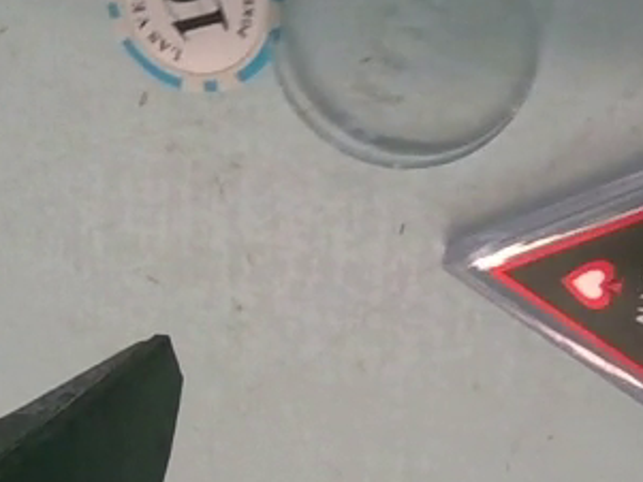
**Question:** Where along the depth axis is the spot at pixel (20, 143), counting from the camera, in cm?
**Answer:** 23.4

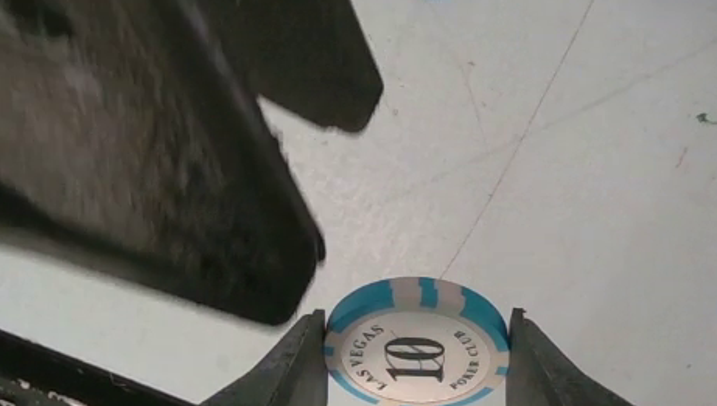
**Question:** Where along the depth axis is the spot at pixel (52, 301), counting from the camera, in cm?
**Answer:** 34.5

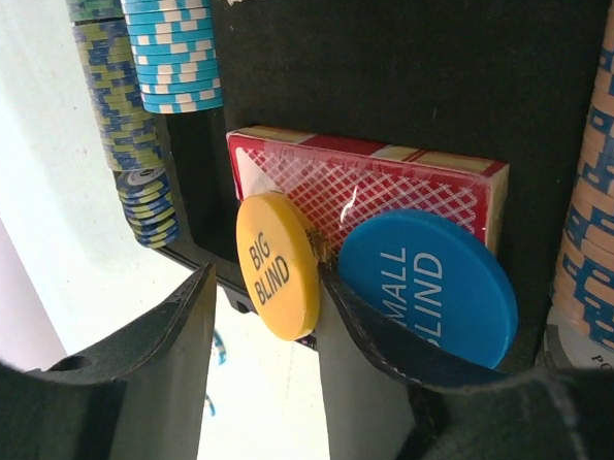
**Question:** Where along the depth axis is the spot at pixel (196, 23), counting from the camera, in cm?
**Answer:** 14.8

